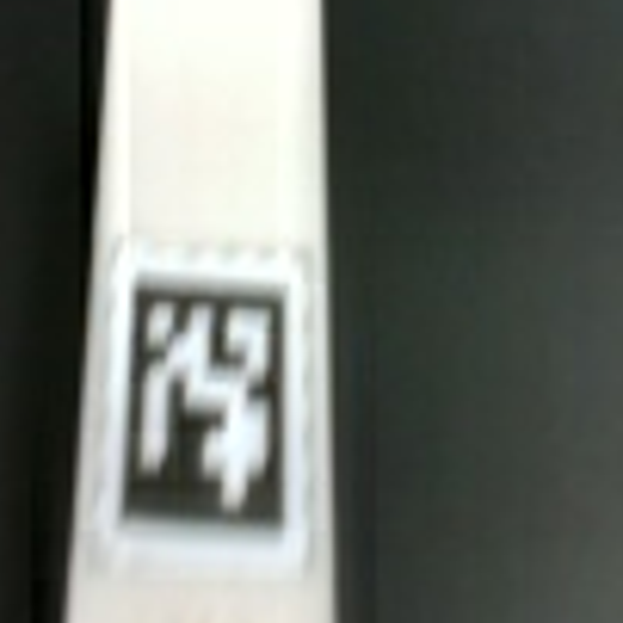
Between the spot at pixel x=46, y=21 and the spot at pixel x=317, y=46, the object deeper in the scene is the spot at pixel x=46, y=21.
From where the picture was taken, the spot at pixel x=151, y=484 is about 0.115 m away.
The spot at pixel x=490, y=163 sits 0.173 m from the camera.
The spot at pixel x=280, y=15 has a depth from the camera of 0.139 m.
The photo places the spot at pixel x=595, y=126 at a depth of 0.177 m.
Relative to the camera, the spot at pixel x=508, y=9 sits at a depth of 0.184 m.
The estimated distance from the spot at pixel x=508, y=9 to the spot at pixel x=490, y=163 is 0.022 m.
